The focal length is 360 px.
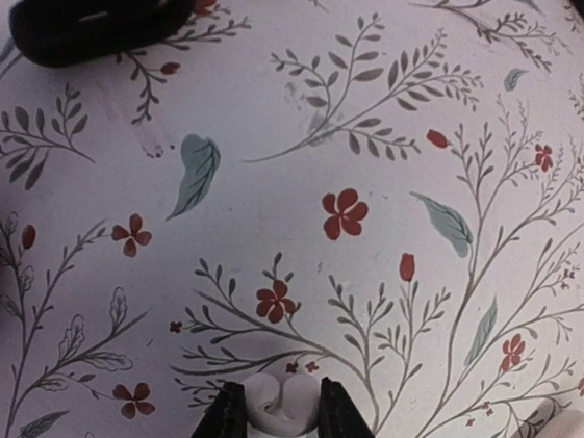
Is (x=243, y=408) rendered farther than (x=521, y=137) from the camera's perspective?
No

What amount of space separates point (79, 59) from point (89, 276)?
7.2 cm

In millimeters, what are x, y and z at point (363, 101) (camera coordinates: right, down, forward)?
(26, -42, 120)

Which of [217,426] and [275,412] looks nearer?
[217,426]

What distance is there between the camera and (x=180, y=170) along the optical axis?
107 mm

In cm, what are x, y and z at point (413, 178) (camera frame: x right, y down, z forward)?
(4.3, -1.4, 12.1)

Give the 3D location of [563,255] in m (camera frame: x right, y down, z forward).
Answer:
(0.127, 0.017, 0.132)

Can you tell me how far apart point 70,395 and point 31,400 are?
0.69 inches

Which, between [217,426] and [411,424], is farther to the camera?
[411,424]

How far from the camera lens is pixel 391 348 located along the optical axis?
11.4 centimetres

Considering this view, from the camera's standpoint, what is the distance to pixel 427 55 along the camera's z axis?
12.7 cm

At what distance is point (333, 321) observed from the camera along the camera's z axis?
0.365 feet

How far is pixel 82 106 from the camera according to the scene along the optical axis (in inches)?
4.06

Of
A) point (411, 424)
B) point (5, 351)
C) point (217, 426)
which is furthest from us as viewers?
point (411, 424)

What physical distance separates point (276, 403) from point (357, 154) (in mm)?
86

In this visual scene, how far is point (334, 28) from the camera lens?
12.1 cm

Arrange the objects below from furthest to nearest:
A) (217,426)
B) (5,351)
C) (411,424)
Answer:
(411,424) > (5,351) > (217,426)

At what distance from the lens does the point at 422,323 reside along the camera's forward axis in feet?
0.38

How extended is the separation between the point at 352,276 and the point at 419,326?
32 mm

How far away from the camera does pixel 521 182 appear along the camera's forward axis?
0.13 meters

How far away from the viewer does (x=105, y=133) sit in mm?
104

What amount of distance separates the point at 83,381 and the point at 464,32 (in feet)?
0.67

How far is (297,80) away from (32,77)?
99mm
